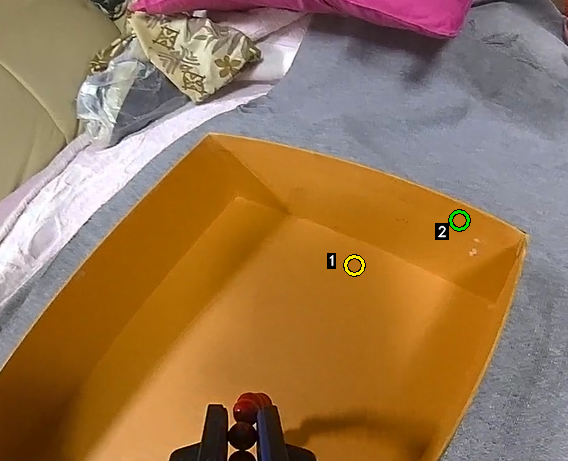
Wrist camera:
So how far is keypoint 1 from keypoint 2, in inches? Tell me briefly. About 2.9 in, straight-line.
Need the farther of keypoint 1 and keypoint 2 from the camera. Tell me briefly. Looks like keypoint 1.
